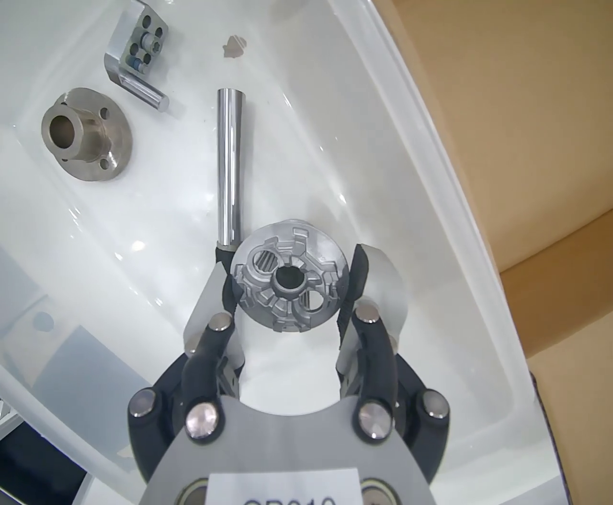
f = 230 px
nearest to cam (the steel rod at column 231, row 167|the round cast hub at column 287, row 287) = round cast hub
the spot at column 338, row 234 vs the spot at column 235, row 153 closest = spot at column 235, row 153
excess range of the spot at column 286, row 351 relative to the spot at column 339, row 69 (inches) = 2.6
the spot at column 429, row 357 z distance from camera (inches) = 7.7
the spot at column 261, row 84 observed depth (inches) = 5.4
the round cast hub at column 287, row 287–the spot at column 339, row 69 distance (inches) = 5.1
